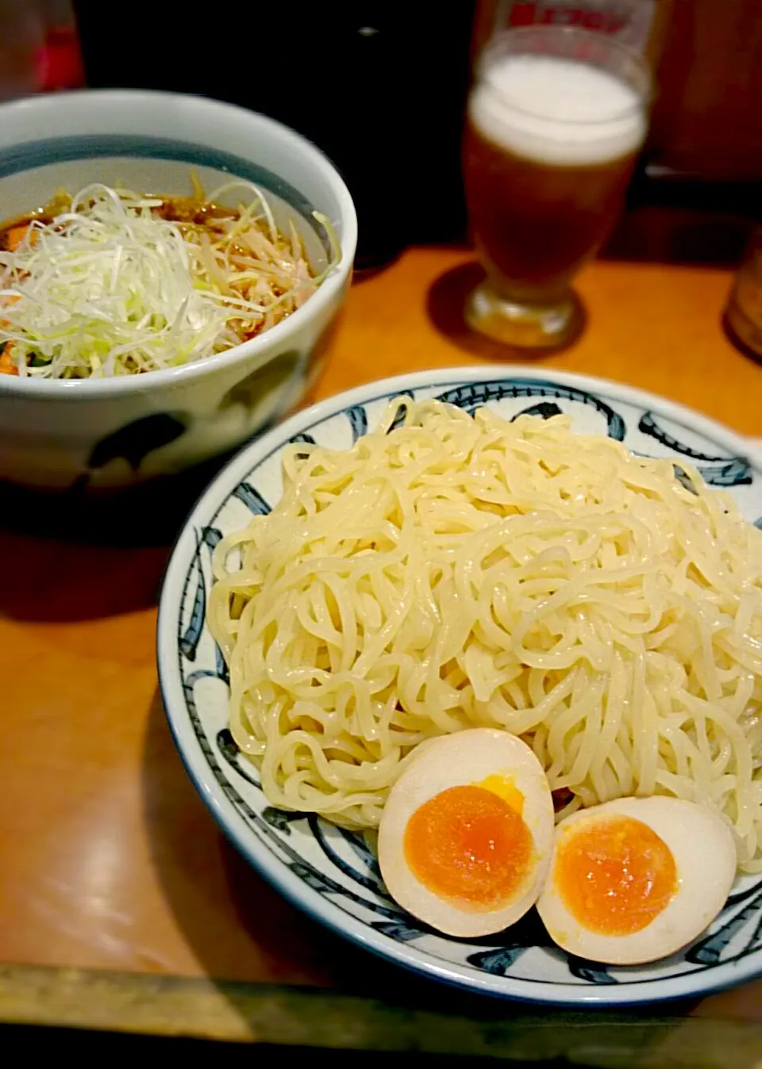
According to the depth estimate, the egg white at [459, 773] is 342 mm from the camera.
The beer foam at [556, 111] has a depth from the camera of 480 mm.
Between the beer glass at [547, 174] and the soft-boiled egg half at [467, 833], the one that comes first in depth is the soft-boiled egg half.
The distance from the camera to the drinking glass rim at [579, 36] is 498 mm.
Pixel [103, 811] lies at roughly 371 mm from the camera.
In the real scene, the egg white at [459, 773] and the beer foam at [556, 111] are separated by 264 mm, point to point.
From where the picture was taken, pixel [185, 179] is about 444 mm away.
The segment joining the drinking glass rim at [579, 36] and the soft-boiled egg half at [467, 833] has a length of 319 mm.
